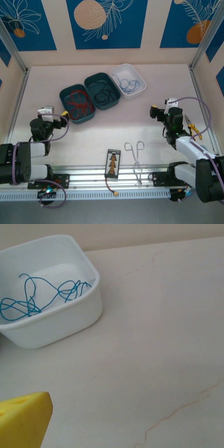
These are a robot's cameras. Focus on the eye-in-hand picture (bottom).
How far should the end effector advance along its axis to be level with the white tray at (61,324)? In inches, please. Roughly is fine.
6 in forward.
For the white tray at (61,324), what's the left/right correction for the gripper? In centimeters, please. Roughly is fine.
From here, 11 cm left.
